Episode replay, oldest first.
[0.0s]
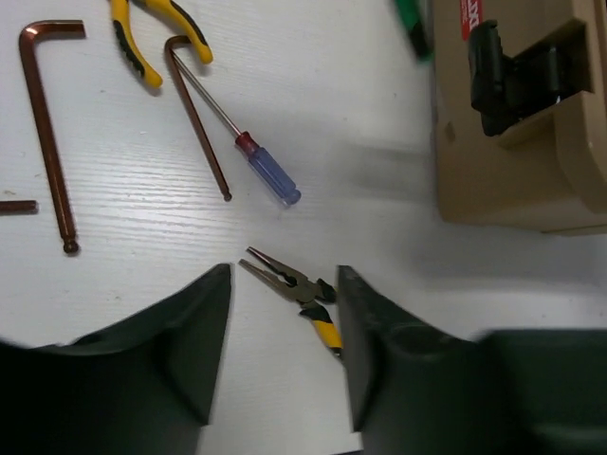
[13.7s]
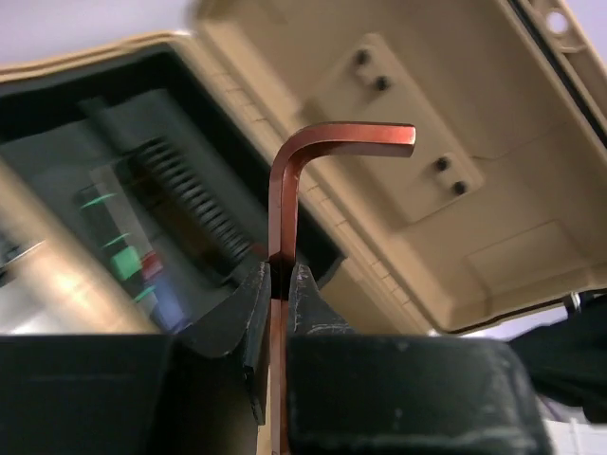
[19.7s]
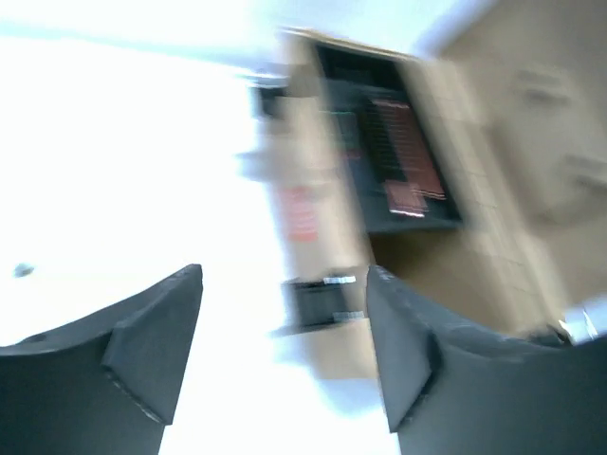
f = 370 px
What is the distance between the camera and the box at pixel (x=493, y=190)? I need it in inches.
It's roughly 19.4 inches from the lens.

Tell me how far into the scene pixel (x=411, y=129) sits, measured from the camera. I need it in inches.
Roughly 21.2 inches.

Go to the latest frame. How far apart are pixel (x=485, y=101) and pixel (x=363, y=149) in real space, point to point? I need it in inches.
Close to 7.8 inches.

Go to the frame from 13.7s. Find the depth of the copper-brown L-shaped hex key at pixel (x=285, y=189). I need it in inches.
5.0 inches.

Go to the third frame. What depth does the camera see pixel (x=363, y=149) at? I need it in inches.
I'd say 19.2 inches.

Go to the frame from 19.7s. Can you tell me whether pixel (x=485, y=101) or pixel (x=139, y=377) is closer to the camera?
Going with pixel (x=139, y=377).

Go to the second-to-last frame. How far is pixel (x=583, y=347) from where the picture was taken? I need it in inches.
I'd say 7.5 inches.

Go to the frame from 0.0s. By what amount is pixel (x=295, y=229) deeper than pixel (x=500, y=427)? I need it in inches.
11.6 inches behind.

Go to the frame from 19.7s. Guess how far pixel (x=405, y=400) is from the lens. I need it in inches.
It's 3.7 inches away.

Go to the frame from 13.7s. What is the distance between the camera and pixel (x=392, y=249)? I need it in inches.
It's roughly 16.4 inches from the lens.

